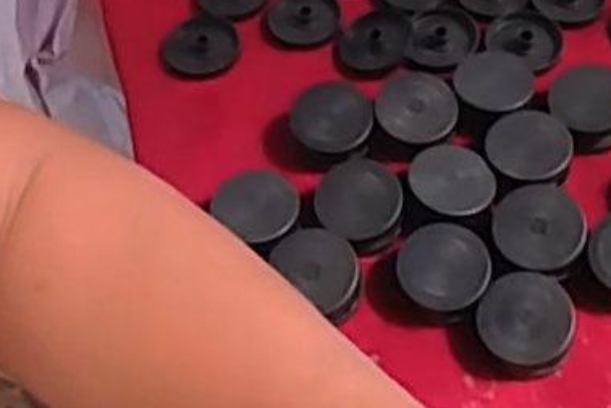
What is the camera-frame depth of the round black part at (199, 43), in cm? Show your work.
Edges: (159, 49), (239, 49)
Real size across the line of sight ≈ 3.6 cm
Apparent size = 239 - 159 = 80 px
Focal length ≈ 980 px
Distance from the camera = focal length * real size / apparent size = 980 * 3.6 / 80 = 44.1 cm
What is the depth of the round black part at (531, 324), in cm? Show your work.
Edges: (525, 272), (525, 376)
Real size across the line of sight ≈ 3.6 cm
Apparent size = 376 - 272 = 104 px
Distance from the camera = focal length * real size / apparent size = 980 * 3.6 / 104 = 33.9 cm
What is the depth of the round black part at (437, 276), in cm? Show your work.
Edges: (394, 270), (492, 270)
Real size across the line of sight ≈ 3.6 cm
Apparent size = 492 - 394 = 98 px
Distance from the camera = focal length * real size / apparent size = 980 * 3.6 / 98 = 36.0 cm
